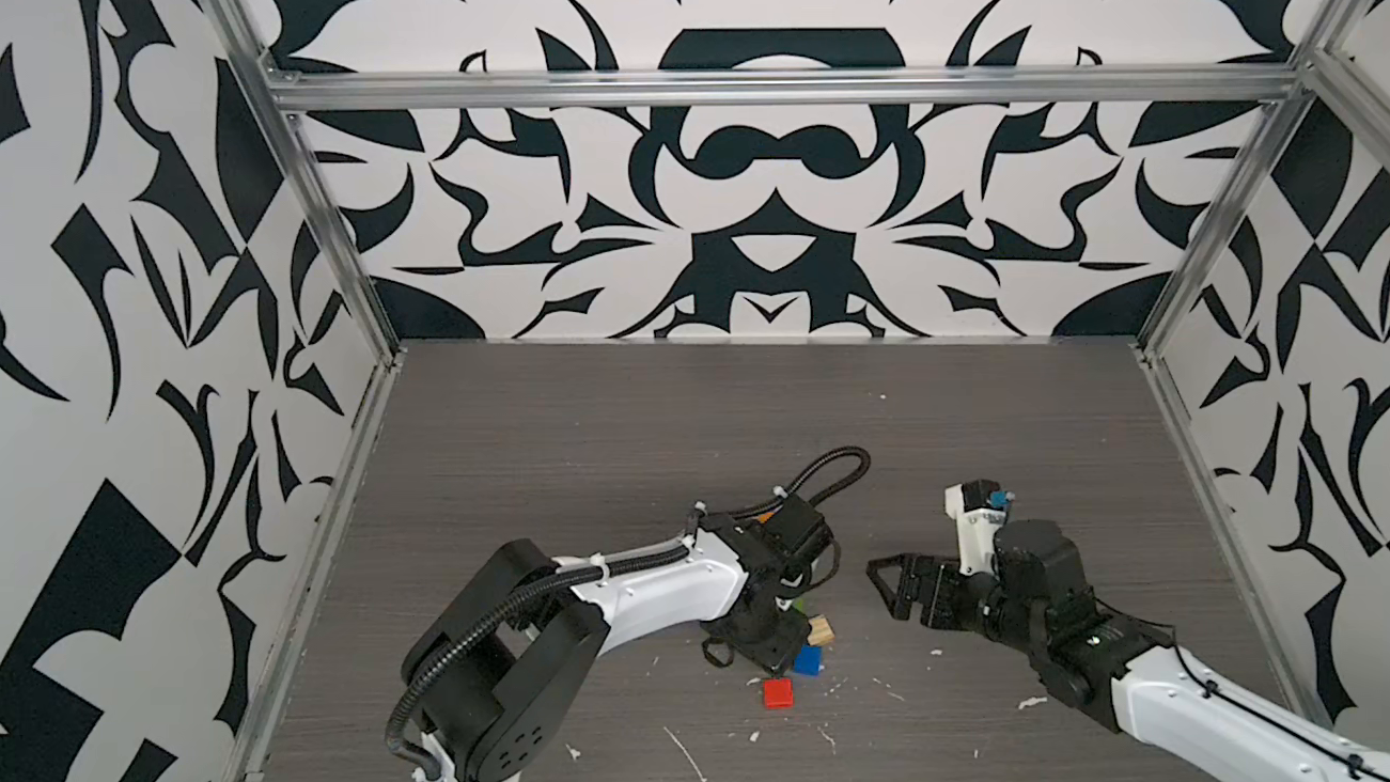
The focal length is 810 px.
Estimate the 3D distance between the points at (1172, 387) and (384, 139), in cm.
117.8
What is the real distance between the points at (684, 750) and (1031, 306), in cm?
82.0
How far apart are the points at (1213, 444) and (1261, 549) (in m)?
0.187
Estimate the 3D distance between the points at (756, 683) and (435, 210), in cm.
75.1
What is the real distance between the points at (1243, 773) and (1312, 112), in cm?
81.7
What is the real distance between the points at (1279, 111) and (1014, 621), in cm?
72.2
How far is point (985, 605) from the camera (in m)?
0.735
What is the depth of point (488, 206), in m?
1.102
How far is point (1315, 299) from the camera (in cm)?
93.9
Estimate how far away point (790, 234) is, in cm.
114.3
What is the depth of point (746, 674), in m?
0.908
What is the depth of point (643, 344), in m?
1.280
